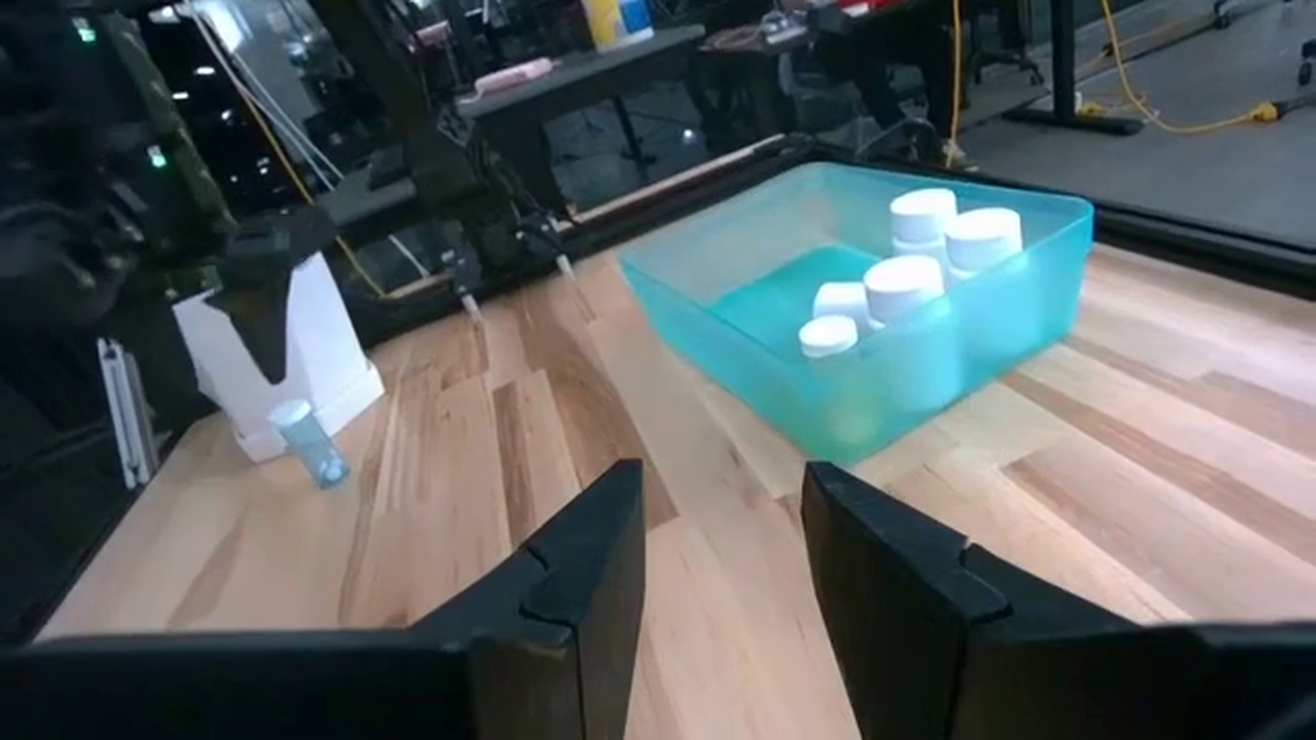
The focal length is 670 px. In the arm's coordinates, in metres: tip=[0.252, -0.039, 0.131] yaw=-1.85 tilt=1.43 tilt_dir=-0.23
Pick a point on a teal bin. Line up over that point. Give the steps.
Teal bin: at (1029, 270)
Spot straight below the gripper: below the image
Error right in the image: about 0.139 m
Error up in the image: about 0.219 m
Image right, in the arm's axes = (cos(yaw), sin(yaw)) = (cos(-1.85), sin(-1.85)) = (-0.276, -0.961)
Image up, in the arm's axes = (-sin(yaw), cos(yaw)) = (0.961, -0.276)
Move = error right * image right + error up * image up = 0.139 * (-0.276, -0.961) + 0.219 * (0.961, -0.276) = (0.172, -0.194) m
Goal = tip + move = (0.252, -0.039) + (0.172, -0.194) = (0.424, -0.233) m
Distance to move = sqrt(0.172^2 + (-0.194)^2) = 0.259 m
Lined up before the move (within 0.02 m)? 0.259 >= 0.02, so no
